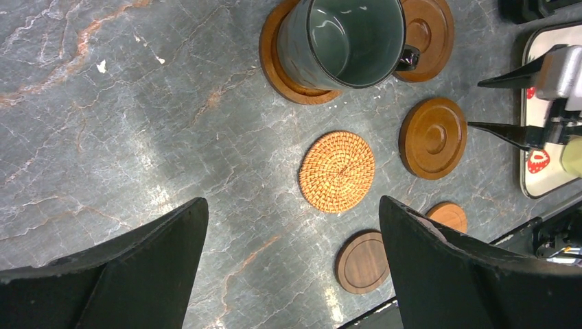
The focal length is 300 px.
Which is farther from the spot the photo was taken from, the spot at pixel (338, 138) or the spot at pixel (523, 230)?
spot at pixel (523, 230)
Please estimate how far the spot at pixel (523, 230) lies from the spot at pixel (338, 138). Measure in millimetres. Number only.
420
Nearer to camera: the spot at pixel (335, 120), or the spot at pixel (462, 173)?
spot at pixel (335, 120)
